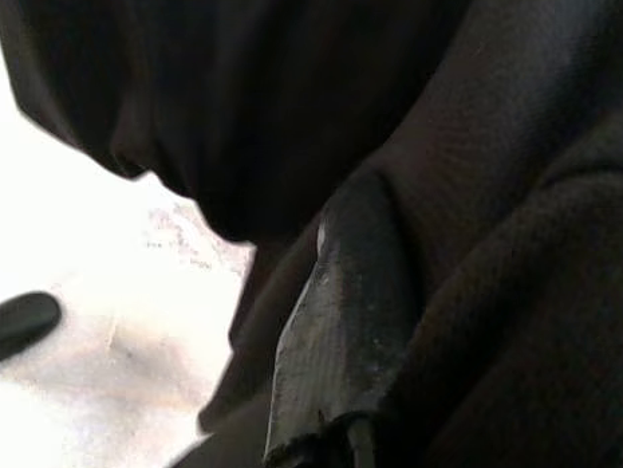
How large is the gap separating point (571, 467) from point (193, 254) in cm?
77.5

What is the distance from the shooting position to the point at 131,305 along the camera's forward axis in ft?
2.481

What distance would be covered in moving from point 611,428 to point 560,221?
0.029m

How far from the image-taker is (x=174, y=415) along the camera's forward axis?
2.385ft

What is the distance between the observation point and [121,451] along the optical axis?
0.691 metres

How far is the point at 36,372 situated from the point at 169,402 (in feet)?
0.553

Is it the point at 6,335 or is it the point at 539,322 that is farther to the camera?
the point at 6,335

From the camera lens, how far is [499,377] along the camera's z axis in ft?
0.252

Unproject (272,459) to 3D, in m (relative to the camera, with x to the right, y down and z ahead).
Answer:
(-0.005, 0.030, 0.074)

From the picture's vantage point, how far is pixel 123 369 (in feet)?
2.372

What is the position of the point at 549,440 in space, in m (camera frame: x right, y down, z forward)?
(0.031, 0.027, 0.070)

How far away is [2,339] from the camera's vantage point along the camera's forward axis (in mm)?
675

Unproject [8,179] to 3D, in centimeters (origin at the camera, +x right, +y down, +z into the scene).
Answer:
(-42.8, -7.8, 78.1)

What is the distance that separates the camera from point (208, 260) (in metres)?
0.816

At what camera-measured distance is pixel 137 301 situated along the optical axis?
2.513ft

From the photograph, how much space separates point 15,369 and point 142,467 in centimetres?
20.1

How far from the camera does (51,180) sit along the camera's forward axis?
31.38 inches

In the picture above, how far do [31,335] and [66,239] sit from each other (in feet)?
0.461

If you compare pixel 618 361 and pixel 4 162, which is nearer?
pixel 618 361

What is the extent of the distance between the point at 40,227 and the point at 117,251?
0.105 meters

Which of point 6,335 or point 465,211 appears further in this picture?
point 6,335
